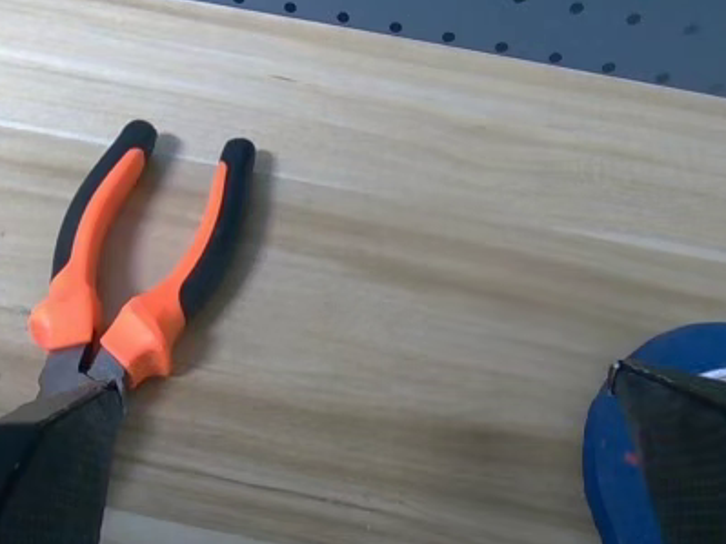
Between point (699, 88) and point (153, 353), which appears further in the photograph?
point (699, 88)

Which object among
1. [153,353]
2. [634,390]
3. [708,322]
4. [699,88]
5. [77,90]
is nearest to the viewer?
[634,390]

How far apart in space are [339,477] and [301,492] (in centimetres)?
1.2

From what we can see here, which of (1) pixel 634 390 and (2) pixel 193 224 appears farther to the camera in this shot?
(2) pixel 193 224

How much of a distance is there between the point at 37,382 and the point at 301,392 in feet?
0.251

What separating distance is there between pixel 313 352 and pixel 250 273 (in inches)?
1.37

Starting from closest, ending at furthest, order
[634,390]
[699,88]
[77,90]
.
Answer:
[634,390], [77,90], [699,88]

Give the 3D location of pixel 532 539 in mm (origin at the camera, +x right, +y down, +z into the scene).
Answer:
(47, 74, 197)

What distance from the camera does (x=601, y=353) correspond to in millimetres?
237

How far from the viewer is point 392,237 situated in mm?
252

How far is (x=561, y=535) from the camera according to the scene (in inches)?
7.84

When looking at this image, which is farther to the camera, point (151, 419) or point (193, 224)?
point (193, 224)

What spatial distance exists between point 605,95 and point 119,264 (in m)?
0.214

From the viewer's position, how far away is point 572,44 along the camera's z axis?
0.316 metres

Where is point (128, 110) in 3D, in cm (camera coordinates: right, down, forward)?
(-8.8, -6.1, 27.0)

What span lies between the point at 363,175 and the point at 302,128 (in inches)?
1.25

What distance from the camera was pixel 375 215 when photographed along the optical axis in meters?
0.257

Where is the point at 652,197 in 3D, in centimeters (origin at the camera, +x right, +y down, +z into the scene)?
(10.9, -2.8, 28.5)

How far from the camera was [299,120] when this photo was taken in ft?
0.919

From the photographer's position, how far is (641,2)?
0.986 feet

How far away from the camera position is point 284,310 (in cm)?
22.7

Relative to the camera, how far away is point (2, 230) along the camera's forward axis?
0.745ft

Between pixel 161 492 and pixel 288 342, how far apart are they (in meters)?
0.059
